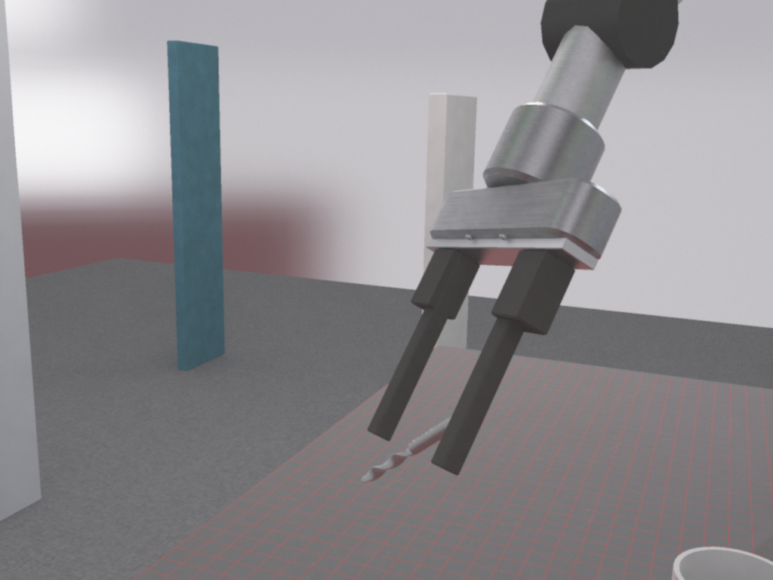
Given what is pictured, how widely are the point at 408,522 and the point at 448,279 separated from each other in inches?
11.20

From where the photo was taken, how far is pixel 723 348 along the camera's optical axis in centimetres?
425.8

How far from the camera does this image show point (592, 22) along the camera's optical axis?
450 mm

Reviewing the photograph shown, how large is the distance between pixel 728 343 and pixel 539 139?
429.5 cm

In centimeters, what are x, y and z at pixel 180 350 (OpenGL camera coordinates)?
(-92.3, -27.3, -368.8)

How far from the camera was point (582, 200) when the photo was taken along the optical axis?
0.388 meters

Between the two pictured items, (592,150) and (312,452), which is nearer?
(592,150)

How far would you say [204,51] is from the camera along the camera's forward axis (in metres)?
3.575

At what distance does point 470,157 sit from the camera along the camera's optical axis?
2.284 m

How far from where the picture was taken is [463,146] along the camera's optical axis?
221.5 centimetres

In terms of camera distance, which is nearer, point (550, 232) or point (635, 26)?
point (550, 232)

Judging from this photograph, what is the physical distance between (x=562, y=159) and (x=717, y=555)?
0.257 meters

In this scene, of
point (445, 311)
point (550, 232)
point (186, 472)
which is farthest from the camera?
point (186, 472)

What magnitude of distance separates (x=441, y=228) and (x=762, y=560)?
0.269m

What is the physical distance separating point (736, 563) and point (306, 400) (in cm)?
293.4

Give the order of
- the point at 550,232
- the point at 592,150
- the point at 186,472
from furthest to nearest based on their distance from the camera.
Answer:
the point at 186,472, the point at 592,150, the point at 550,232

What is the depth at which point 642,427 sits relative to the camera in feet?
2.940

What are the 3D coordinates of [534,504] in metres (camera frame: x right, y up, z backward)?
(0.128, -0.186, -0.713)

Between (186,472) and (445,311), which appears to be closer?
(445,311)

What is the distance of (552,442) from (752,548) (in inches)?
9.30

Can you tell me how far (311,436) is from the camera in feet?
9.822

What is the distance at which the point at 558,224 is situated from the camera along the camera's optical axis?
388 mm

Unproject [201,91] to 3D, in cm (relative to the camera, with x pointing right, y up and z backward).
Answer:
(-80.5, 86.8, -358.8)
